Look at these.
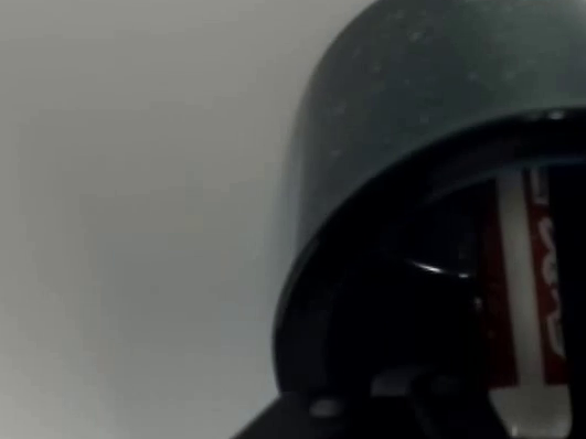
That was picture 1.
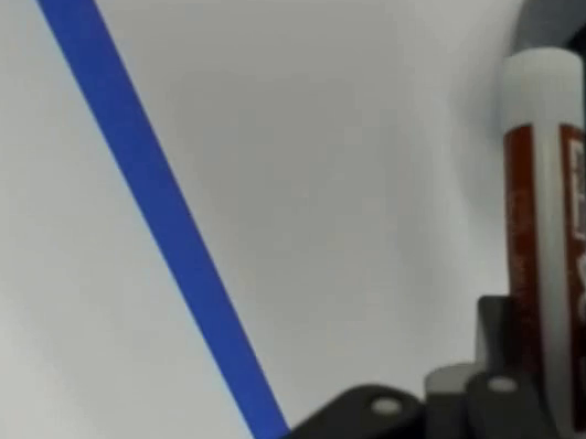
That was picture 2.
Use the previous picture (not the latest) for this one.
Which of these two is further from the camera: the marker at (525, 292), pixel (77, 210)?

pixel (77, 210)

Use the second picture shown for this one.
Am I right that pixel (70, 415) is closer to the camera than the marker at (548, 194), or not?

no

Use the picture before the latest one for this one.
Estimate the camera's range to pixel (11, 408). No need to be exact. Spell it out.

twenty-eight centimetres

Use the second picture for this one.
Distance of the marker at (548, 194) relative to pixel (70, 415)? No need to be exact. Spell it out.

thirty-eight centimetres

